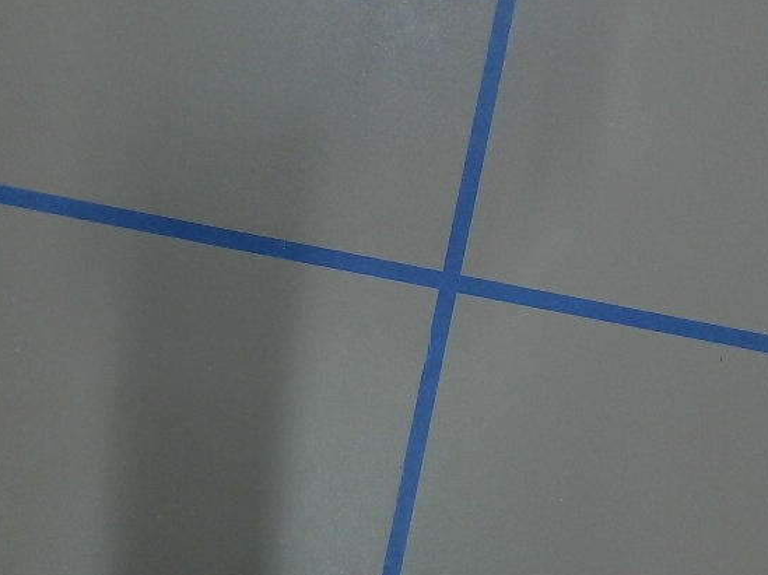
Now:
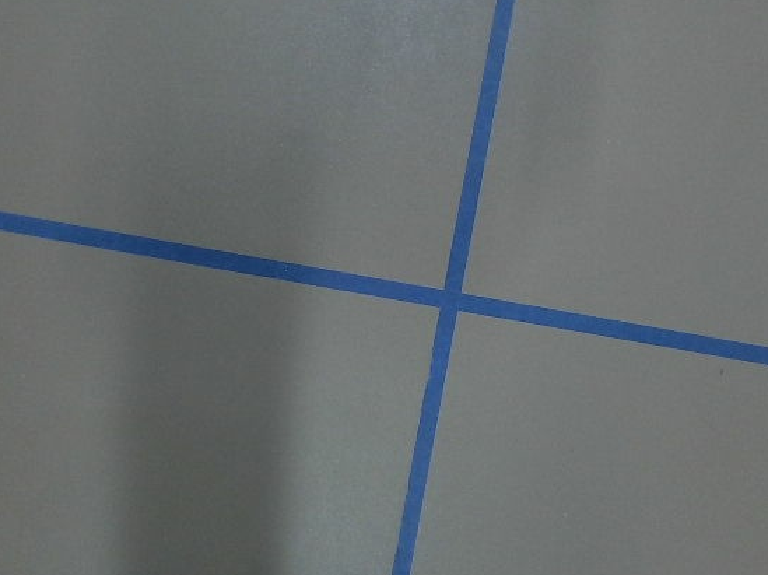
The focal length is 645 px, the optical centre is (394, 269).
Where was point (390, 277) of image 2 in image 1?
[390, 258]
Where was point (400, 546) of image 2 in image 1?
[395, 528]
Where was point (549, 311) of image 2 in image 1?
[548, 294]
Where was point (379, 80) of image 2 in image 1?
[382, 58]
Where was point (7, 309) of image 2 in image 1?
[3, 283]
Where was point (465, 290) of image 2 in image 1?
[464, 272]
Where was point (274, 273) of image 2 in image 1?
[273, 251]
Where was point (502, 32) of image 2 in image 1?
[507, 12]
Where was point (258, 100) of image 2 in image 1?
[259, 76]
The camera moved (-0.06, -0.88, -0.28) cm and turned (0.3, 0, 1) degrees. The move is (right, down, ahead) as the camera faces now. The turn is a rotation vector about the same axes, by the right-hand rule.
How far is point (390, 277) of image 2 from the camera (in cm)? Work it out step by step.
In image 1: (390, 258)
Lens distortion: small
With the camera's turn undone = (390, 258) rotated by (-0.3, 0, -1) degrees = (390, 261)
Shift in y = 261 - 277 = -16 px
Pixels from centre = 261 - 269 = -8 px
Depth = (focal length * move down - pixels from centre * move ahead) / shift = (645 * (-0.88) - (-8) * (-0.28)) / (-16) = (-567.6 - 2.24) / (-16) = -569.84 / (-16) = 35.6 cm
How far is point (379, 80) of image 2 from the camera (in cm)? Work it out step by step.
In image 1: (382, 58)
Lens distortion: small
With the camera's turn undone = (382, 58) rotated by (-0.3, 0, -1) degrees = (378, 62)
Shift in y = 62 - 80 = -18 px
Pixels from centre = 62 - 269 = -207 px
Depth = (focal length * move down - pixels from centre * move ahead) / shift = (645 * (-0.88) - (-207) * (-0.28)) / (-18) = (-567.6 - 57.96) / (-18) = -625.56 / (-18) = 34.8 cm
